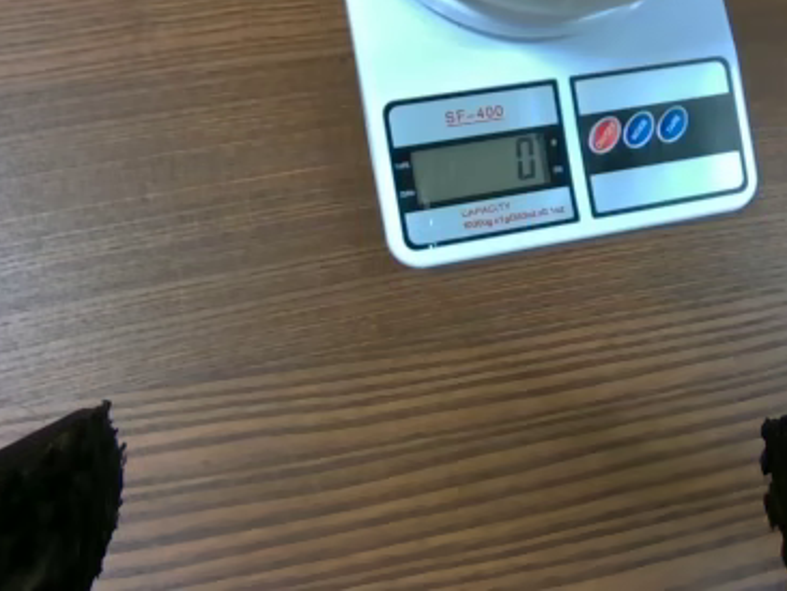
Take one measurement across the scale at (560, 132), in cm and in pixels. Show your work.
Actual size ≈ 15.1 cm
Opposite edges: (357, 61), (724, 0)
Size in the image = √((724 - 357)² + (61 - 0)²) = 372 px
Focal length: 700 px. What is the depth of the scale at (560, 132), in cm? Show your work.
Distance from the camera = focal length × actual size / size in the image = 700 × 15.1 / 372 = 28.4 cm
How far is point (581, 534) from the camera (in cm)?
26.8
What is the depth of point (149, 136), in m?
0.265
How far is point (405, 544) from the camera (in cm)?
25.8
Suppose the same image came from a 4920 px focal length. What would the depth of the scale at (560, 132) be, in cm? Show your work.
Distance from the camera = focal length × actual size / size in the image = 4920 × 15.1 / 372 = 199.7 cm
